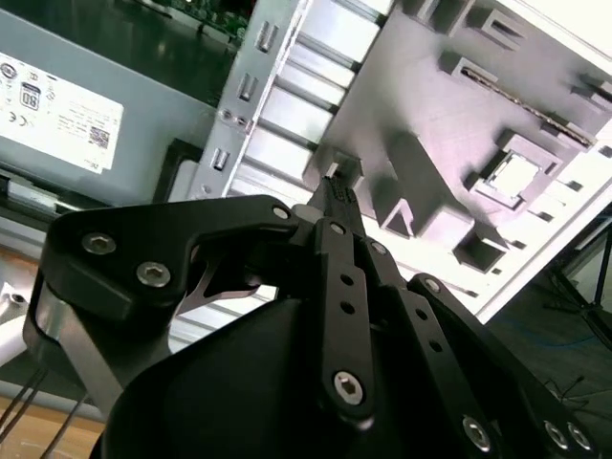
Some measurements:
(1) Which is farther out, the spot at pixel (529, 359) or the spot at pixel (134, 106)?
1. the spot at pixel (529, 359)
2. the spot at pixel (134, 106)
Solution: 1
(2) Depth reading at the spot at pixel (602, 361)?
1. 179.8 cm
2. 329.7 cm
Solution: 1
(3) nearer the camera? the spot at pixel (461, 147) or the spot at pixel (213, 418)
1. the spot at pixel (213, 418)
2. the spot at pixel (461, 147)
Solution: 1
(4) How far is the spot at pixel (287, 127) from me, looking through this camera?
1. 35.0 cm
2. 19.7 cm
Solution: 1
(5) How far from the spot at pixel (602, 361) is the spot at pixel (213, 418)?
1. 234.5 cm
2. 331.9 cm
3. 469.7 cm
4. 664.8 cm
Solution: 1
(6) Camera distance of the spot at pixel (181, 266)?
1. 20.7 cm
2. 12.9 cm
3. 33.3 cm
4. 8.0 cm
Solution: 4
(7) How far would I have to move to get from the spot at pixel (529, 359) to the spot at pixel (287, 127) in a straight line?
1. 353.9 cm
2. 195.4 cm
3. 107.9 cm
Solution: 2
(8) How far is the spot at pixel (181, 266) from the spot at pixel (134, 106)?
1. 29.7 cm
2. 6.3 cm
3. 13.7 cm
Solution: 3
